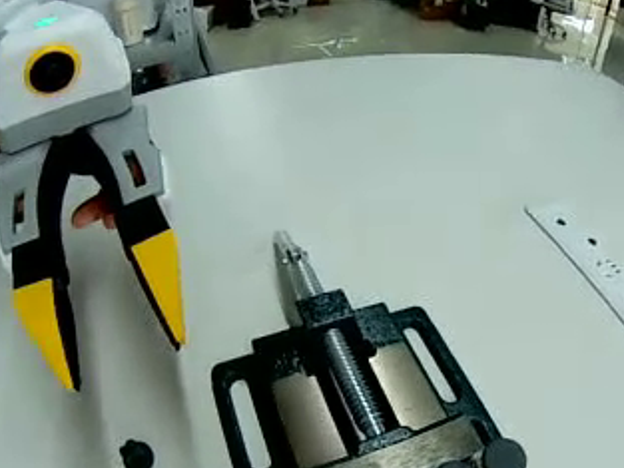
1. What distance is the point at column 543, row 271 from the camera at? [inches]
11.4
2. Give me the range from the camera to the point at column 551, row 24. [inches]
151.1
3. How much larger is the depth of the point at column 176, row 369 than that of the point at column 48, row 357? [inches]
3.7
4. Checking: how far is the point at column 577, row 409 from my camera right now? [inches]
7.9
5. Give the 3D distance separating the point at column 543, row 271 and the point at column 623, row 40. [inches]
215.4
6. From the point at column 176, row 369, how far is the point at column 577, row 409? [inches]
9.8
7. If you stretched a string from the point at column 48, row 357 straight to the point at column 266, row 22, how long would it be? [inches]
168.6
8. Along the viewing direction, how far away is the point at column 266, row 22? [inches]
150.4
